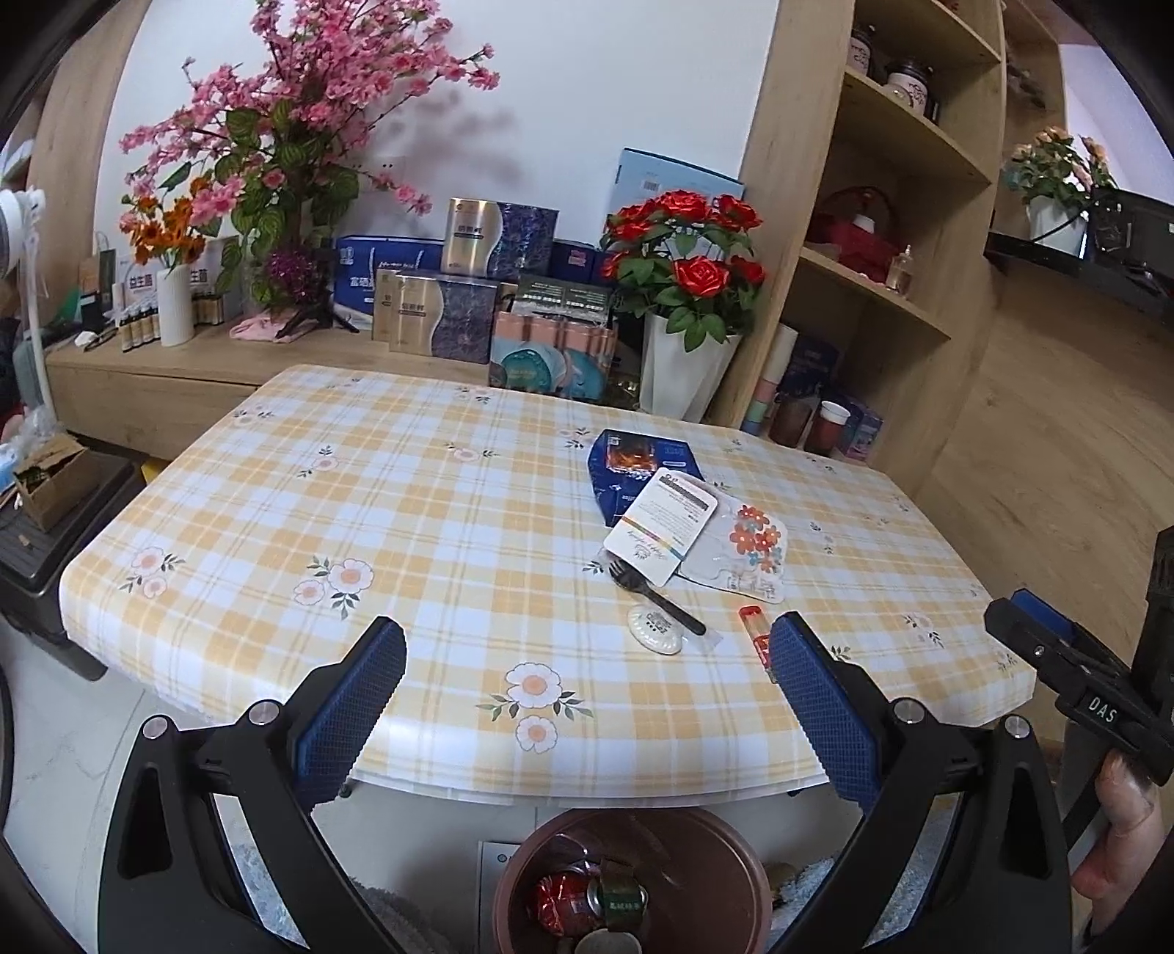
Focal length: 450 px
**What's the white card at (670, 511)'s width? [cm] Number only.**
7.0

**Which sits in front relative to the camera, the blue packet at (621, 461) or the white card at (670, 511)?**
white card

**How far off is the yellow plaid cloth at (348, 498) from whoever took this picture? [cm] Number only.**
40.5

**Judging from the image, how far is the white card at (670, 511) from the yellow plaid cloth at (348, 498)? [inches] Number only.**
12.5

